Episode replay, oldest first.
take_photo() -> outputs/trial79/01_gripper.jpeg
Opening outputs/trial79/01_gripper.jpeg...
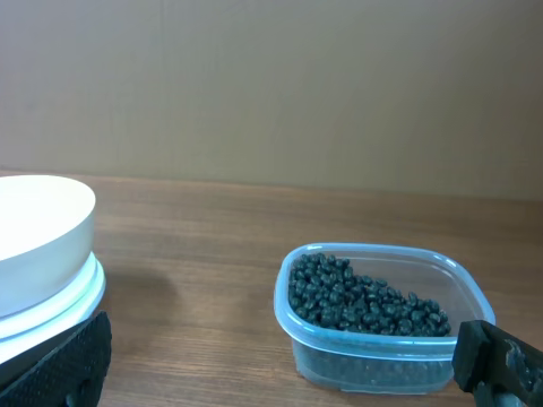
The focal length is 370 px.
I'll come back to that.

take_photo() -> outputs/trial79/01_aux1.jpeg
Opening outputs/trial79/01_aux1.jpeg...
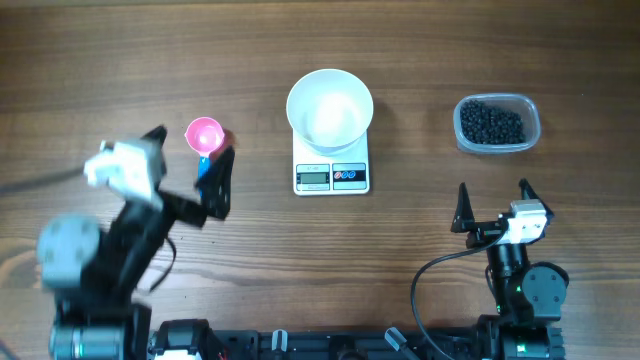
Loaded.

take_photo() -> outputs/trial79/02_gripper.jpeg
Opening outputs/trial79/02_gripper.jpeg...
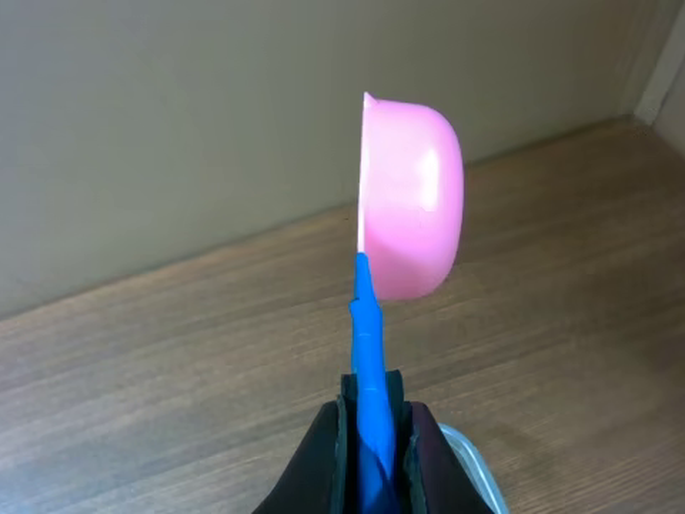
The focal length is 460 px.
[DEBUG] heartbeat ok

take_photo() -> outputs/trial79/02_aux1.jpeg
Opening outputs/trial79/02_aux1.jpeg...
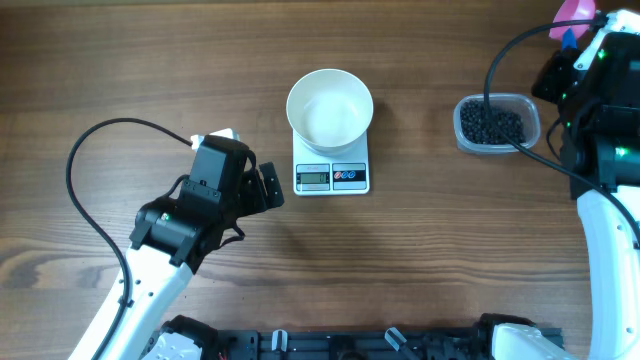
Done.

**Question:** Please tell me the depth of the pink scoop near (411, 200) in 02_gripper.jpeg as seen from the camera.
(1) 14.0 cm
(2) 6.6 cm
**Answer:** (1) 14.0 cm

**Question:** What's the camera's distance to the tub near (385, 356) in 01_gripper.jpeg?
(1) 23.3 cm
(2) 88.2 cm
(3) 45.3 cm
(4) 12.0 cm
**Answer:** (1) 23.3 cm

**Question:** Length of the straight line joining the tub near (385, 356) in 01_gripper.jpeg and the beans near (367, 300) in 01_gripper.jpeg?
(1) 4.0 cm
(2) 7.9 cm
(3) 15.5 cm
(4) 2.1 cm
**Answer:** (2) 7.9 cm

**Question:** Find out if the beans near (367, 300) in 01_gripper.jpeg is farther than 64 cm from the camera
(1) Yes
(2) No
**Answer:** (2) No

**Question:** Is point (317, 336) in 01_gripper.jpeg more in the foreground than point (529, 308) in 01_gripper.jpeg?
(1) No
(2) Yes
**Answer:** (2) Yes

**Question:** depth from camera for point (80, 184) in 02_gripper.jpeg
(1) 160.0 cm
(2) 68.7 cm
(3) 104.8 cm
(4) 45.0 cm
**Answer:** (4) 45.0 cm

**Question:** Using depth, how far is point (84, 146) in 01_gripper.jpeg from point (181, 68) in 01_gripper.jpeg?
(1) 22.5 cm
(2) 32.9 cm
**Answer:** (1) 22.5 cm

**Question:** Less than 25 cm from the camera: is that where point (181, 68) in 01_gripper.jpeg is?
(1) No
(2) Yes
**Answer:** (1) No

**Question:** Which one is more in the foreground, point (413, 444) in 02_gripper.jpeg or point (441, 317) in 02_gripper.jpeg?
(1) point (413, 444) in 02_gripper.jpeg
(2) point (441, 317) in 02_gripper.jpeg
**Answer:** (1) point (413, 444) in 02_gripper.jpeg

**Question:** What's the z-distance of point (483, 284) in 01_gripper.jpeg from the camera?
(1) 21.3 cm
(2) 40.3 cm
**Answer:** (2) 40.3 cm

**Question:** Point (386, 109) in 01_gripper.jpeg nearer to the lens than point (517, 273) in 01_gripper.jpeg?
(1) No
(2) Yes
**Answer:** (1) No

